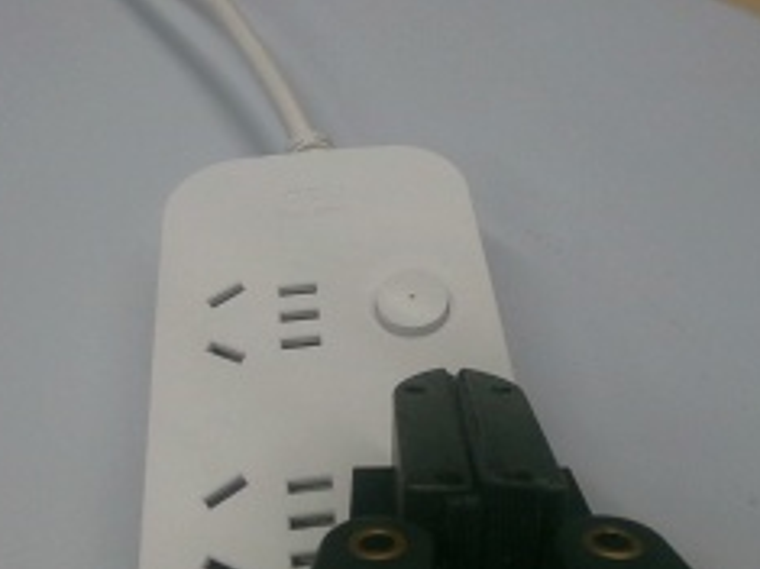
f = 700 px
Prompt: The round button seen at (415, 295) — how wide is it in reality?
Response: 0.014 meters

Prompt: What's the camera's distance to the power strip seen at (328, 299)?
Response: 0.136 meters

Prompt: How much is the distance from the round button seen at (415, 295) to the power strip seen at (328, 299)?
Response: 0.017 meters

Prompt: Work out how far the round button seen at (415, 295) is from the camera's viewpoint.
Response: 0.134 meters

